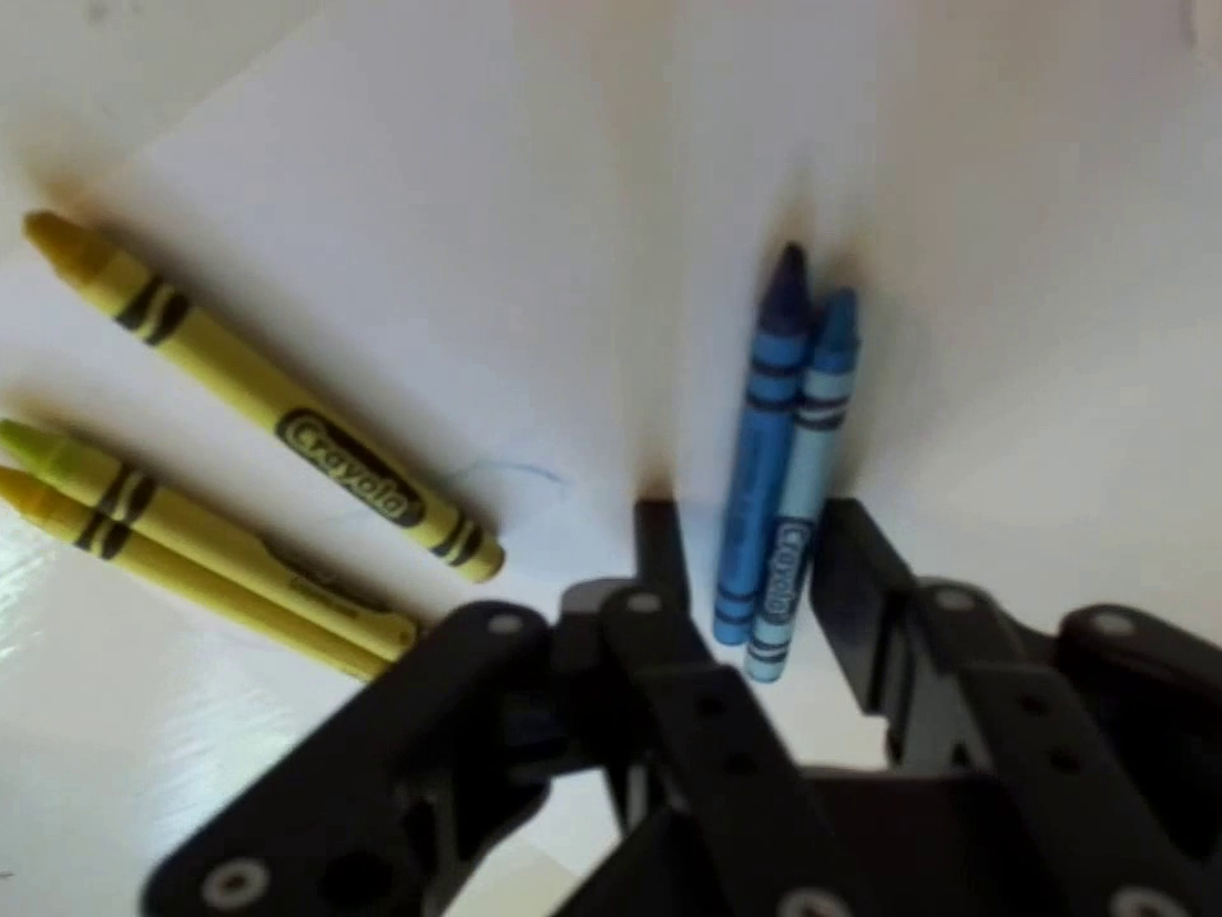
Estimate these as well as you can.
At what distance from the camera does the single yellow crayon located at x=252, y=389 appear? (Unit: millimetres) Looks like 136 mm.
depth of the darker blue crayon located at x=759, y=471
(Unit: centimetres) Roughly 15.4 cm.
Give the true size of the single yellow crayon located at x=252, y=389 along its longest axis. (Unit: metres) It's about 0.091 m long.
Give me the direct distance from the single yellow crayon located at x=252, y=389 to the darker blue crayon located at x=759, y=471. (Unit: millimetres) roughly 80 mm
